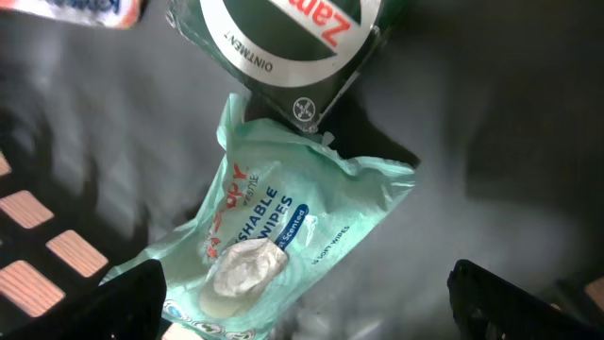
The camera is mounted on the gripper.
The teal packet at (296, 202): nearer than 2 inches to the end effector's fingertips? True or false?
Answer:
True.
